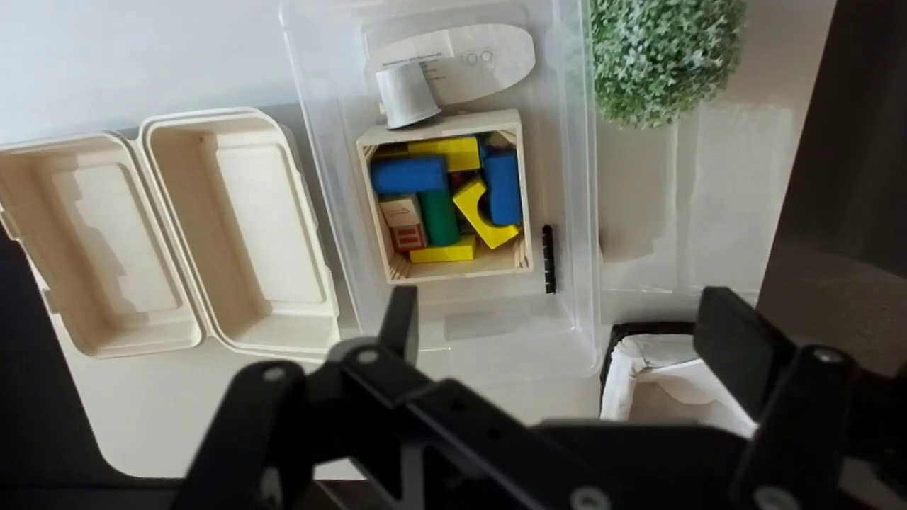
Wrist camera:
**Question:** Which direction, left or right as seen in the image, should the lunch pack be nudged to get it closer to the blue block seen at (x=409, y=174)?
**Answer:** Right.

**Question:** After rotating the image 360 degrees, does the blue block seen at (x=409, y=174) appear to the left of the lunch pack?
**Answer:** No.

